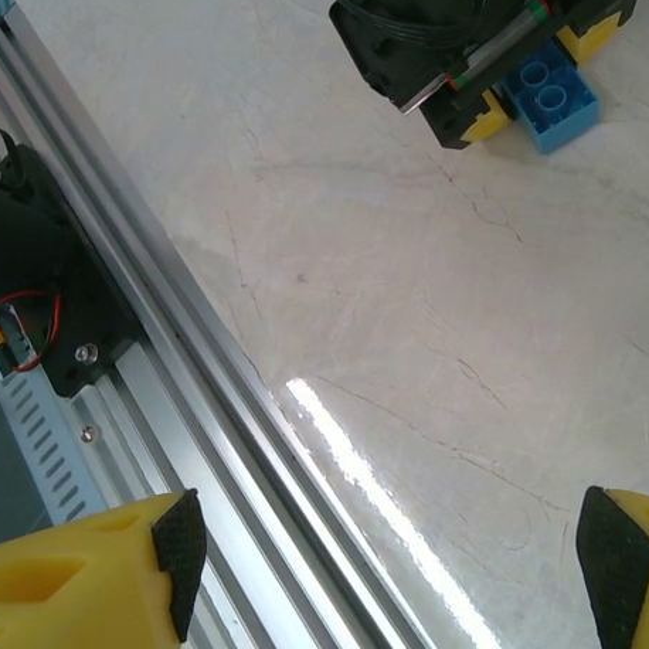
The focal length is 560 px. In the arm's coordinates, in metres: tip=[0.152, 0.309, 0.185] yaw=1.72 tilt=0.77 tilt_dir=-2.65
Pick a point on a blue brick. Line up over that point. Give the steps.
Blue brick: pixel (557, 99)
Spot straight below the gripper: (510, 480)
Gap right in the image ≈ 0.037 m
Gap up in the image ≈ 0.171 m
Image right, in the arm's axes = (cos(yaw), sin(yaw)) = (cos(1.72), sin(1.72)) = (-0.149, 0.989)
Image up, in the arm's axes = (-sin(yaw), cos(yaw)) = (-0.989, -0.149)
Move = gap right · image right + gap up · image up = 0.037 · (-0.149, 0.989) + 0.171 · (-0.989, -0.149) = (-0.175, 0.011) m
Goal = tip + move = (0.152, 0.309) + (-0.175, 0.011) = (-0.023, 0.320) m
Distance to move = √((-0.175)² + 0.011²) = 0.175 m
Lined up to begin with (within 0.02 m)? 0.175 ≥ 0.02, so no
